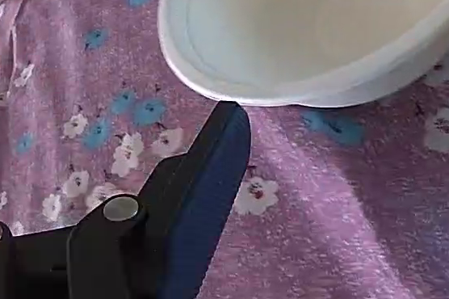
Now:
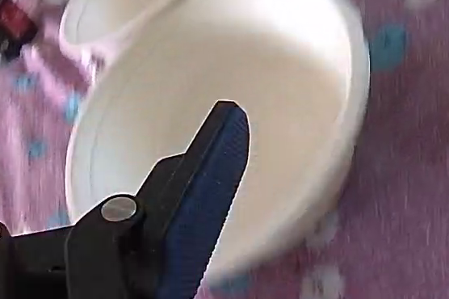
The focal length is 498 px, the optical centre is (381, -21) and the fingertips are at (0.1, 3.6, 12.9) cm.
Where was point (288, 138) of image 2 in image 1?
out of view
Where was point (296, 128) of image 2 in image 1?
out of view
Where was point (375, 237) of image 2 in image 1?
out of view
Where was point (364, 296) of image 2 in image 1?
out of view
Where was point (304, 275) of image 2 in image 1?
[426, 117]
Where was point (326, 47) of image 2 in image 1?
out of view
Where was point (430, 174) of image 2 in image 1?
out of view
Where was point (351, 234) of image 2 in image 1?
out of view
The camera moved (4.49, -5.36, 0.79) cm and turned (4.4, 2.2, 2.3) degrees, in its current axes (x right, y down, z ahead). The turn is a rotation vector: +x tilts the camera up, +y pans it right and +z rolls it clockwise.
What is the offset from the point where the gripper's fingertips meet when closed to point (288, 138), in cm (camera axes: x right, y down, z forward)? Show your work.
Match in image 1: out of view, so can't triangulate
Depth by eye ~ 22.7 cm
Right of the camera ~ -4.4 cm
Down from the camera ~ 7.6 cm
Offset = (right, down, depth) - fingertips = (-4.4, 7.6, 22.7) - (0.1, 3.6, 12.9) = (-4.5, 4.0, 9.8) cm
Between the fingers? no
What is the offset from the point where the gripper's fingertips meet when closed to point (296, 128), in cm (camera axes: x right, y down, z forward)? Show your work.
Match in image 1: out of view, so can't triangulate
Depth by eye ~ 22.9 cm
Right of the camera ~ -4.1 cm
Down from the camera ~ 7.2 cm
Offset = (right, down, depth) - fingertips = (-4.1, 7.2, 22.9) - (0.1, 3.6, 12.9) = (-4.2, 3.6, 10.0) cm
Between the fingers? no
